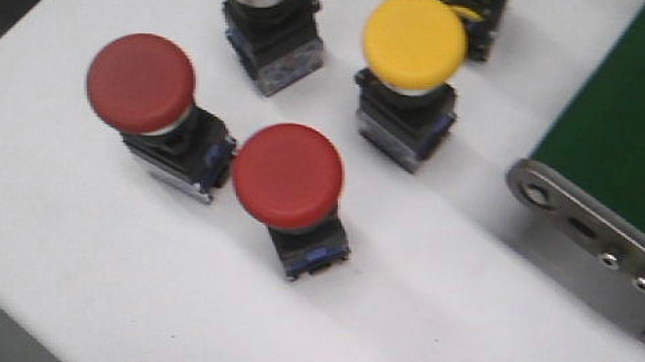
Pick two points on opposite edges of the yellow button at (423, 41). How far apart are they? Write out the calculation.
True span ≈ 3.7 cm
Edges: (364, 41), (465, 41)
Span in the image = 465 - 364 = 101 px
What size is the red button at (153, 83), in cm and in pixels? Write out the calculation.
True span ≈ 3.6 cm
Edges: (87, 83), (193, 83)
Span in the image = 193 - 87 = 106 px
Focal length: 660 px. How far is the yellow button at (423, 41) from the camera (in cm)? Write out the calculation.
Depth = focal length · true span / span in the image = 660 · 3.7 / 101 = 24.2 cm
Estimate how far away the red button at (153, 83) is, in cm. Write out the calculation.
Depth = focal length · true span / span in the image = 660 · 3.6 / 106 = 22.4 cm
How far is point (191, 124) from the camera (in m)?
0.253
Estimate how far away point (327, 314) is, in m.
0.285
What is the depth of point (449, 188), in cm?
30.2
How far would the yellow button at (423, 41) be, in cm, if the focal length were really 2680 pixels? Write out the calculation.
Depth = focal length · true span / span in the image = 2680 · 3.7 / 101 = 98.2 cm
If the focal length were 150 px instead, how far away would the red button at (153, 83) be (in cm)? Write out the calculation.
Depth = focal length · true span / span in the image = 150 · 3.6 / 106 = 5.1 cm
